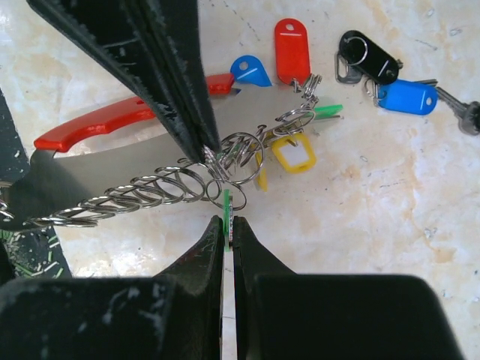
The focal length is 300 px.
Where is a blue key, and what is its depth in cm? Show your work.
Location: (403, 97)
Endpoints: (405, 112), (410, 81)
Size in the image = sqrt((410 - 405)^2 + (112 - 81)^2) = 31 px
Real size ≈ 2.1 cm
Distance from the camera = focal length * real size / size in the image = 300 * 2.1 / 31 = 20.3 cm
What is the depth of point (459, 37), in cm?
21.8
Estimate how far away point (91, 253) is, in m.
0.20
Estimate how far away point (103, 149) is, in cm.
18.7
